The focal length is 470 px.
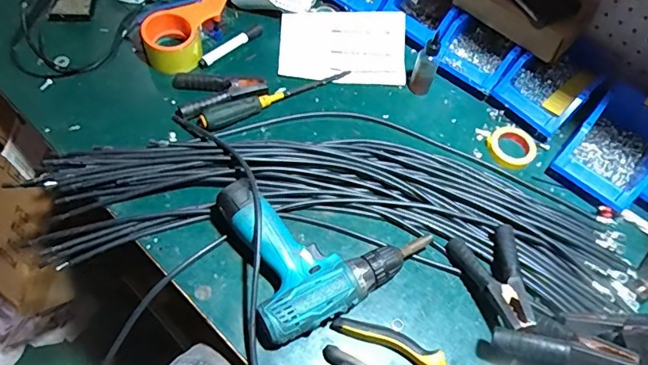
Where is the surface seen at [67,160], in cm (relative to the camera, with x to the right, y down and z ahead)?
(-33.6, -2.9, 61.4)

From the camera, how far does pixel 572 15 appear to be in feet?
2.29

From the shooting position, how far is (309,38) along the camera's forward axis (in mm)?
802

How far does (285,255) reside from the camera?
21.59 inches

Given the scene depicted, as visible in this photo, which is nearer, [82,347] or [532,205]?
[532,205]

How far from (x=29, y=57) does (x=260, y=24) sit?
363 mm

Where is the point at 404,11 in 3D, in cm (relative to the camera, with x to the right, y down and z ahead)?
(14.2, -30.1, 82.3)

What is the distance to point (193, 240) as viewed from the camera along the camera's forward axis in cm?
59.2

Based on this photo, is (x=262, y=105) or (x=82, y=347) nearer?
(x=262, y=105)

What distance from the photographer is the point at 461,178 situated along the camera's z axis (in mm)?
676

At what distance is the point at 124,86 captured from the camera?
706mm

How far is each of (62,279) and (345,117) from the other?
591 mm

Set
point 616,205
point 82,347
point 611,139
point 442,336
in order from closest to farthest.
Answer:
point 442,336 → point 616,205 → point 611,139 → point 82,347

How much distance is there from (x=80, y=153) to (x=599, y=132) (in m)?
0.77

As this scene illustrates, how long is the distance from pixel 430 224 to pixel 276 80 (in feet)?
1.08

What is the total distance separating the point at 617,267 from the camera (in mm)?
614

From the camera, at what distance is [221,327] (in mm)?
539

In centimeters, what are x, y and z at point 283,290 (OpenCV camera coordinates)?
(-4.6, 12.2, 52.8)

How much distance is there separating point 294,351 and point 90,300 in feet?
2.80

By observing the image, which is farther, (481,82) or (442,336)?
(481,82)

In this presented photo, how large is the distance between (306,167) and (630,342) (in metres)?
0.43

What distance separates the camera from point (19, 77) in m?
0.69

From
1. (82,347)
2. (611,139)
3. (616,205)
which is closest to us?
(616,205)
